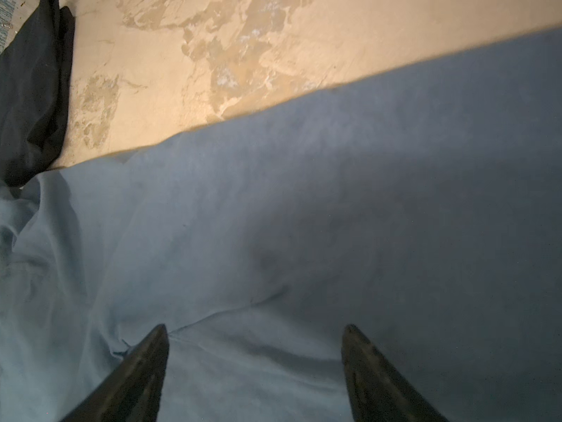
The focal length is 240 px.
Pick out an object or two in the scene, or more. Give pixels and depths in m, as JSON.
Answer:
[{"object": "folded black t-shirt", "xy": [21, 91], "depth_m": 0.269}, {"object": "blue-grey cloth", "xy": [324, 219], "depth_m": 0.139}]

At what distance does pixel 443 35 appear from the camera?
13.3cm

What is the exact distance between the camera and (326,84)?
0.496 feet

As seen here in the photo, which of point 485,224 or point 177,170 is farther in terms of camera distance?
point 177,170

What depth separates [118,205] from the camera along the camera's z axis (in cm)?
19.9

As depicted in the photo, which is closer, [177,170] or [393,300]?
[393,300]

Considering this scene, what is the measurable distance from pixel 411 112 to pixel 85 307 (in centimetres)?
28.2

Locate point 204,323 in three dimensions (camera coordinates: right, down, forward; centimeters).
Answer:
(-5.2, 7.0, 15.5)

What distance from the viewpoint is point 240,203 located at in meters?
0.157

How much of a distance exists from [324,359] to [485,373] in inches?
2.59

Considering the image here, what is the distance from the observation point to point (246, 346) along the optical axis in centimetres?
14.4

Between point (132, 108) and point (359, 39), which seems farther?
point (132, 108)

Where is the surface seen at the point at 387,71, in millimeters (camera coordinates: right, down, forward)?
(59, -73, 140)

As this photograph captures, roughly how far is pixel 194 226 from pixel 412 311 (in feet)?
0.445

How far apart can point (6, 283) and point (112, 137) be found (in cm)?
22.1

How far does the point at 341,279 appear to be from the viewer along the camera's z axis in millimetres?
132

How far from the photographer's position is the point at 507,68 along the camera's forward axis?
12.1cm

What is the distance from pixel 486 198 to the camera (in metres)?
0.116
